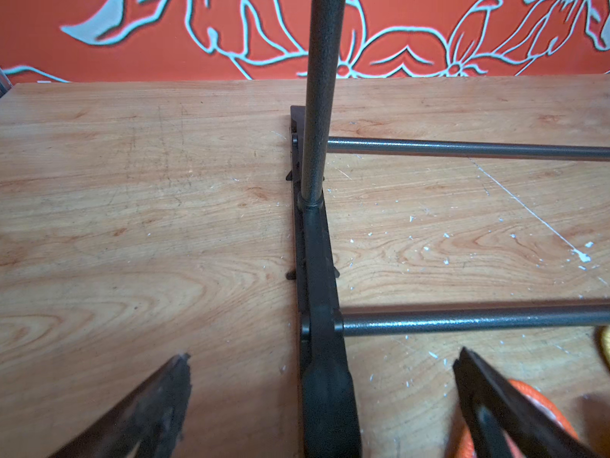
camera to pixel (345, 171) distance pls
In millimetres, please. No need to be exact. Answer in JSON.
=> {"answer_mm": 273}
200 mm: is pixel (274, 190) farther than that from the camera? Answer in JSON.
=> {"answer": true}
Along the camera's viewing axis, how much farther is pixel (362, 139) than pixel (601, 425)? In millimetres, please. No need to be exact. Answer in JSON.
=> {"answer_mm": 143}
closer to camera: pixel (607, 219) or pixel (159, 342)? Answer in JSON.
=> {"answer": "pixel (159, 342)"}
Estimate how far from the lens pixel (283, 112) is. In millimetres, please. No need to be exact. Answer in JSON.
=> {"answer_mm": 344}
